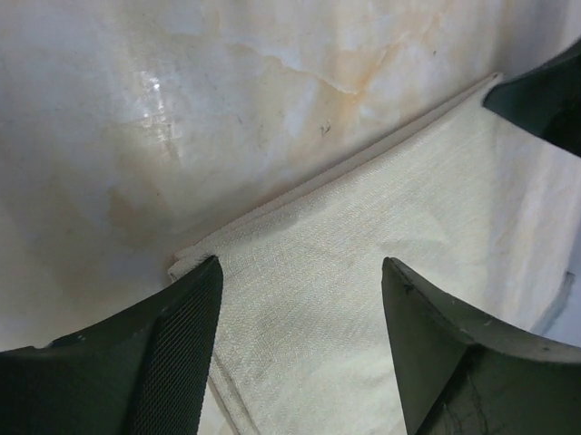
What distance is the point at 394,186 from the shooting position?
220mm

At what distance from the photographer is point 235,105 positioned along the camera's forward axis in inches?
5.44

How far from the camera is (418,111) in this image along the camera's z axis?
8.39 inches

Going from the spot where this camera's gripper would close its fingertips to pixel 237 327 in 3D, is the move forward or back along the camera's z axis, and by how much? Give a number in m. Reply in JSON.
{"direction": "forward", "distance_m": 0.024}

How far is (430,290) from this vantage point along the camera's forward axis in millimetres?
109

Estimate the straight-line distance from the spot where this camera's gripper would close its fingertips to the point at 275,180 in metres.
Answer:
0.038

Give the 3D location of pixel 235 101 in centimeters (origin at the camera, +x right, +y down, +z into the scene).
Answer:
(-1.9, -4.1, 13.8)

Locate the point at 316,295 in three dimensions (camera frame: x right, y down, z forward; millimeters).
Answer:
(14, 41, 204)

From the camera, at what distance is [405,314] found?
0.114 m

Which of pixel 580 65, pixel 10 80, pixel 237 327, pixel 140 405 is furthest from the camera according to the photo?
pixel 580 65

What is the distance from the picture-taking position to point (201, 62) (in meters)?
0.125

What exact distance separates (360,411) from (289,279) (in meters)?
0.159

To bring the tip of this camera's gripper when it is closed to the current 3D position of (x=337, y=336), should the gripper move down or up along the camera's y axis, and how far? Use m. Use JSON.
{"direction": "down", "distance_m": 0.051}

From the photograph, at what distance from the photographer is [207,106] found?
131mm

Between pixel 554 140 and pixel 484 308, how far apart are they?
0.200 metres

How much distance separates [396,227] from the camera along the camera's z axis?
0.235m

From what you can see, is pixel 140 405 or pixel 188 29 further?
pixel 188 29

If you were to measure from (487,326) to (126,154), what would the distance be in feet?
0.353

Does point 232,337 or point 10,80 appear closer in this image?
point 10,80

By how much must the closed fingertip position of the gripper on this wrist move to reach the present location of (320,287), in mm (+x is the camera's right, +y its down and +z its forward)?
(12, 17, 55)

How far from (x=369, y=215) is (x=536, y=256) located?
1.293 ft

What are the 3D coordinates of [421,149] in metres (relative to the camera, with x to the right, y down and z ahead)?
(0.077, -0.040, 0.227)

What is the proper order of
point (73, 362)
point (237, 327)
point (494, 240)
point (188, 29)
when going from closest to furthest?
1. point (73, 362)
2. point (188, 29)
3. point (237, 327)
4. point (494, 240)

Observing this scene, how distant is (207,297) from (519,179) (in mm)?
338

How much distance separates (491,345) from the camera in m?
0.069

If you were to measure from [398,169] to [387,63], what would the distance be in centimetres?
5.9

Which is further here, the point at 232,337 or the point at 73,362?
the point at 232,337
